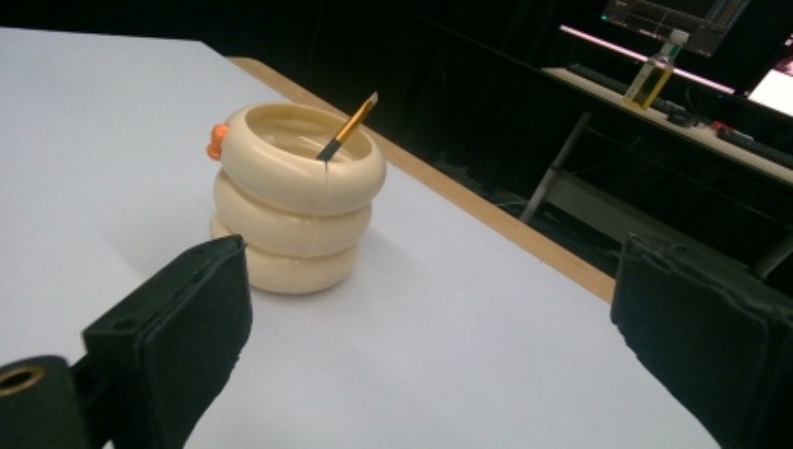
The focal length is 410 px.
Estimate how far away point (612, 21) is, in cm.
138.7
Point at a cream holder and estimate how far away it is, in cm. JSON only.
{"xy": [298, 191], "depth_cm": 22.1}
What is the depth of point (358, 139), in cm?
28.2
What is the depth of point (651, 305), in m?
0.079
